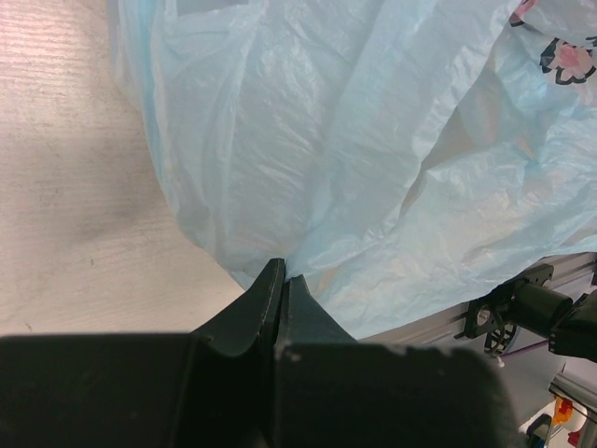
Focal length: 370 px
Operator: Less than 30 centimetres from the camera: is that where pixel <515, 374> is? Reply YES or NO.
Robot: NO
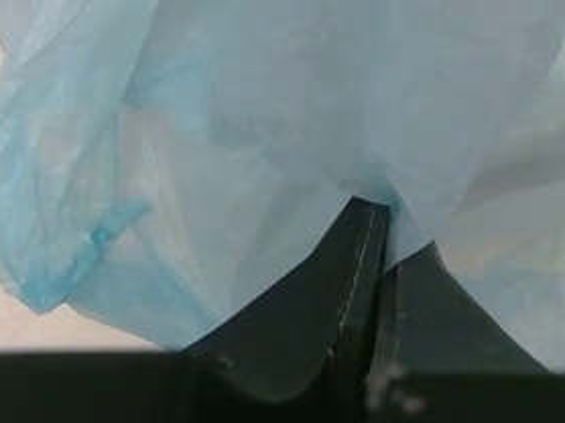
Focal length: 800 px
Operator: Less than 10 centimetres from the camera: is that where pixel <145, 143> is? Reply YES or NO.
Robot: NO
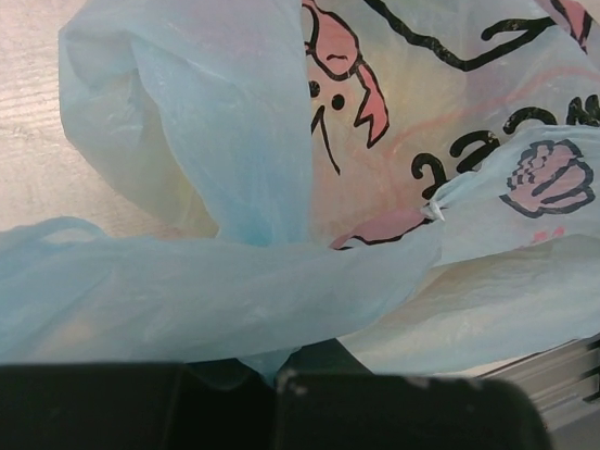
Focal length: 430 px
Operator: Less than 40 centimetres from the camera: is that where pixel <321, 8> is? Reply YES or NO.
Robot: YES
